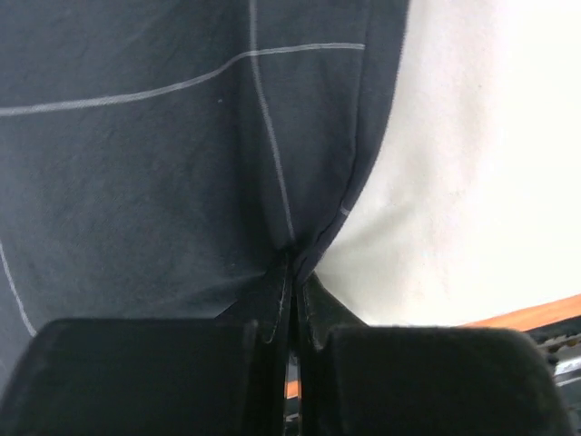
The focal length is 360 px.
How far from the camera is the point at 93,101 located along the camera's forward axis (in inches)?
4.48

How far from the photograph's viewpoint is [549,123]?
0.467ft

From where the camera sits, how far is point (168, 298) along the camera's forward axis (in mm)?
146

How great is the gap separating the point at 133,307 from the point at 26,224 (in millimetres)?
50

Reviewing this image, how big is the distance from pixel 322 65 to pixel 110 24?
6.5 centimetres

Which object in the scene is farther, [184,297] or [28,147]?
[184,297]

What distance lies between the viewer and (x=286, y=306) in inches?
3.68

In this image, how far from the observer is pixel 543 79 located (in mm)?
135

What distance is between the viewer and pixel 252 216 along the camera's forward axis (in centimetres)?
13.1

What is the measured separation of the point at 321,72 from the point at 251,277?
0.262ft

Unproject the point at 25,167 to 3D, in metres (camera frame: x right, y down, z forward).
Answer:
(-0.092, -0.018, 0.119)

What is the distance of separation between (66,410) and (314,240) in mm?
106

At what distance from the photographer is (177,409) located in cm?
3.0

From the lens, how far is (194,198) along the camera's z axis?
0.421 feet

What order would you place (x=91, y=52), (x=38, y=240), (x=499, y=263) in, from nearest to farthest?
(x=91, y=52), (x=38, y=240), (x=499, y=263)

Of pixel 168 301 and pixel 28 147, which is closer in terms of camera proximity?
pixel 28 147

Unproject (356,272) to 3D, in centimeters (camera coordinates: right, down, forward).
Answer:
(2.5, 2.1, 14.5)
